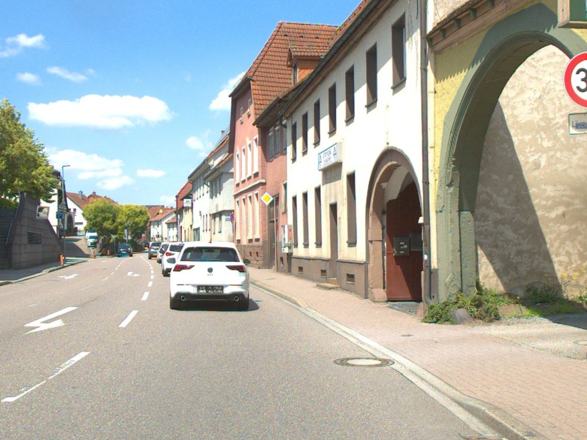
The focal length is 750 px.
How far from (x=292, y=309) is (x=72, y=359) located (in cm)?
776

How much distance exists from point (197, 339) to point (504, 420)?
6.10 meters

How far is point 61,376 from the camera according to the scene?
26.7 feet

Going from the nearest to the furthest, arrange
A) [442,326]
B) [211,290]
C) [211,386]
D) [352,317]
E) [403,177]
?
[211,386], [442,326], [352,317], [211,290], [403,177]

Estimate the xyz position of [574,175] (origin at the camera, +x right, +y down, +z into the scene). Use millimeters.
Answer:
(5196, -792, 13986)

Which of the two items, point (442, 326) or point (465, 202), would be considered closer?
point (442, 326)

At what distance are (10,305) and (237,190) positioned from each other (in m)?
26.6

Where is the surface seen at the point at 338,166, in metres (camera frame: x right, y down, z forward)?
(1.25, -1.42, 21.07)

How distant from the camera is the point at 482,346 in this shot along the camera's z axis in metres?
10.2

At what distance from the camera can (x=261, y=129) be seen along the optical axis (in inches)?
1454

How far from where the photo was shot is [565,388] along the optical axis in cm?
723

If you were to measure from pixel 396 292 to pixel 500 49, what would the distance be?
297 inches

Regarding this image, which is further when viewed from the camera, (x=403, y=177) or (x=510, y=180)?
(x=403, y=177)

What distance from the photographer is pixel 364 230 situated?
60.5 ft

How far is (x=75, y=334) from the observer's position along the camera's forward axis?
11.8m

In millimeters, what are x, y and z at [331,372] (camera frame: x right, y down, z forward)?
(436, 1674, 8639)

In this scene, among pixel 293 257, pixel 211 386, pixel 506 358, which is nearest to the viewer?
pixel 211 386

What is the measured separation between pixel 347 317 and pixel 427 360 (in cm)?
540

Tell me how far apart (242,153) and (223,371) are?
113 ft

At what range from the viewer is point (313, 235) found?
24909mm

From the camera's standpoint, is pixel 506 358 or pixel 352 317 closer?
pixel 506 358

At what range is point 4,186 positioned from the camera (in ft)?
172

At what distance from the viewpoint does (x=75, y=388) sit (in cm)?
756
